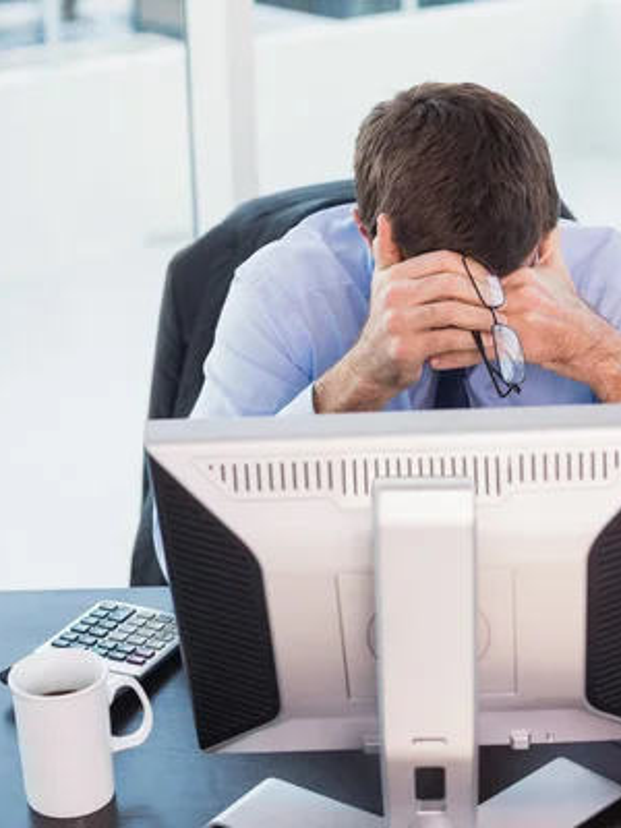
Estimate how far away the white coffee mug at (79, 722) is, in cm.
140.9
